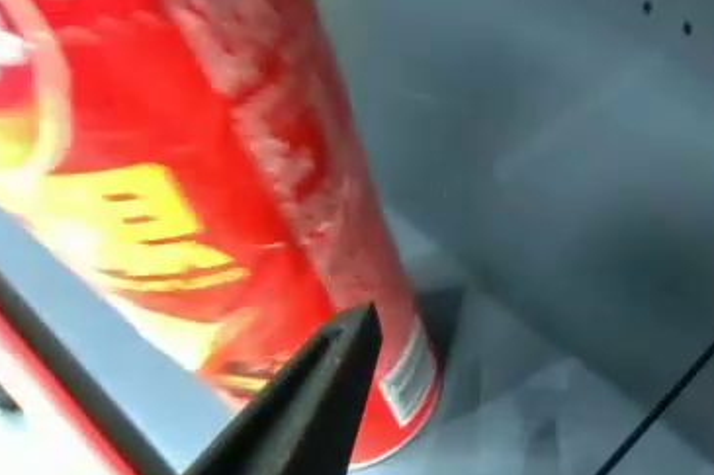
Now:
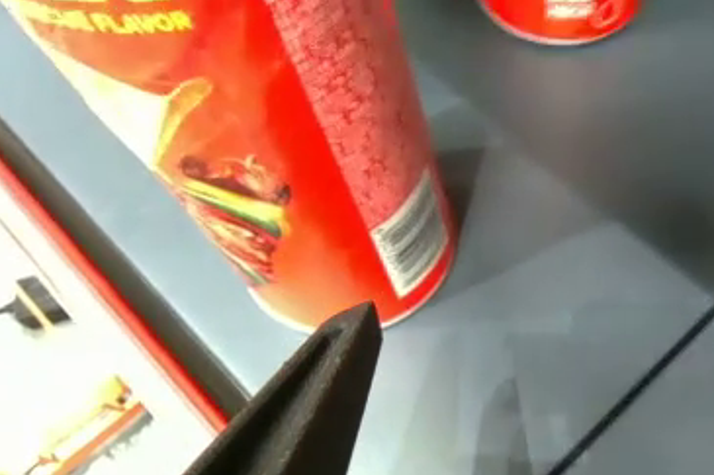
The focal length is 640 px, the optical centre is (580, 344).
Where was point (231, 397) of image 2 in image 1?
out of view
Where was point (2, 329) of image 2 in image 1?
out of view
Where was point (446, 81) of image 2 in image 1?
[417, 221]
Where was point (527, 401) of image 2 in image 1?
out of view
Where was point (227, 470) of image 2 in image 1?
on the gripper
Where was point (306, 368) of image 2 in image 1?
on the gripper
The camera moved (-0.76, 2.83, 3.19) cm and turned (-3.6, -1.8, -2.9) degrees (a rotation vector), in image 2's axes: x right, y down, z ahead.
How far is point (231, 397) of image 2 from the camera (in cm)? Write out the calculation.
Match in image 1: out of view, so can't triangulate
Estimated depth ≈ 19.6 cm
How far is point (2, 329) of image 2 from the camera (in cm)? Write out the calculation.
Match in image 1: out of view, so can't triangulate
Estimated depth ≈ 108.6 cm
